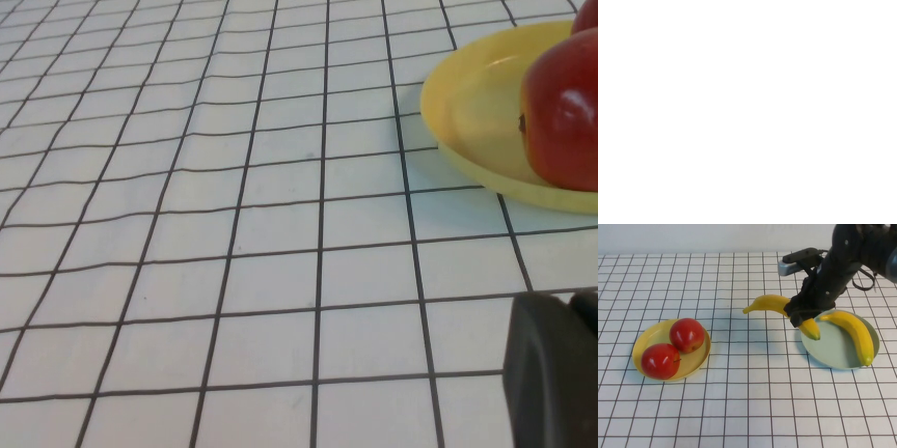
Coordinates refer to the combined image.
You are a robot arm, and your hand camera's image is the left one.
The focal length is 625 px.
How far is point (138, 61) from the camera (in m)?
0.534
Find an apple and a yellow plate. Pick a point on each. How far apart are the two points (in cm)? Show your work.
Apple: pixel (592, 105), depth: about 27.0 cm
Yellow plate: pixel (473, 118), depth: about 38.7 cm
Gap across the image: about 2.5 cm
Depth gap = 38.7 - 27.0 = 11.7 cm
Distance = sqrt(gap across the image^2 + depth gap^2) = sqrt(2.5^2 + 11.7^2) = 12.0 cm
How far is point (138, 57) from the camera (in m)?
0.539
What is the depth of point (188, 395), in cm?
26.5
